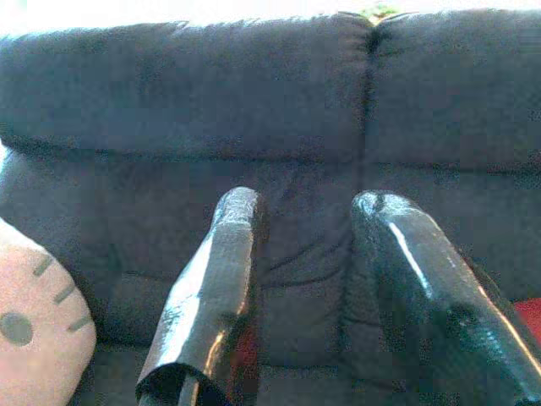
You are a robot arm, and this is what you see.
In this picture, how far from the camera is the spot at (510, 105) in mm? Looks like 380 mm.
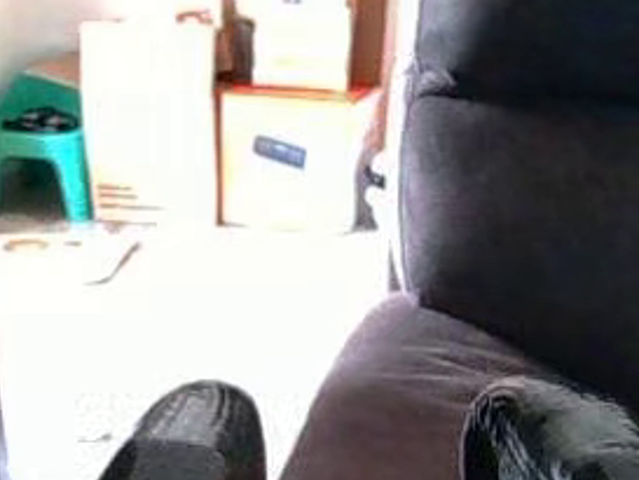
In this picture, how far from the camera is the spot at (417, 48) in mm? Looks like 826 mm.
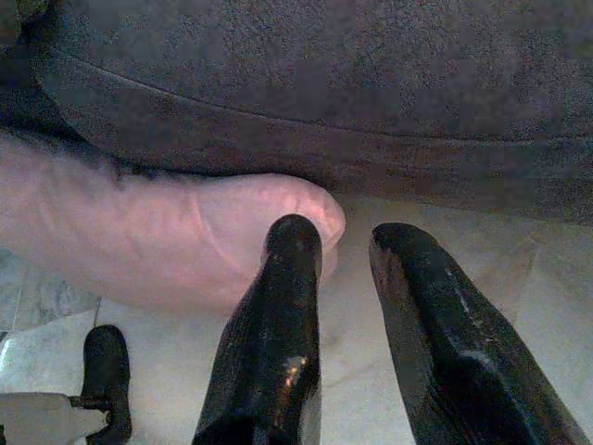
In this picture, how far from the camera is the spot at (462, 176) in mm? Looks like 295 mm.
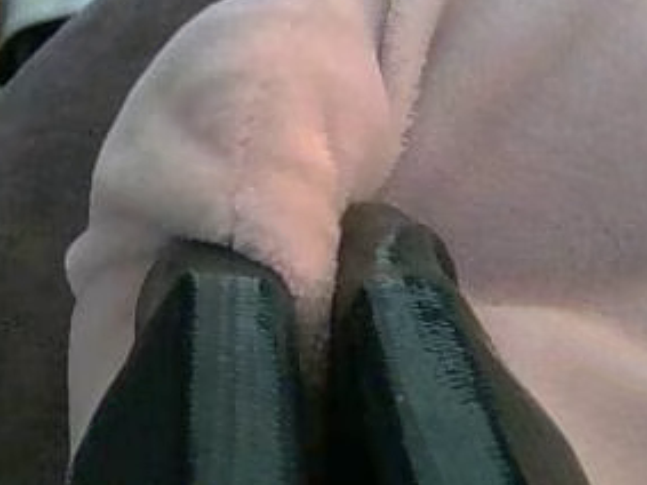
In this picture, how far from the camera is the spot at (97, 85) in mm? Looks like 328 mm.
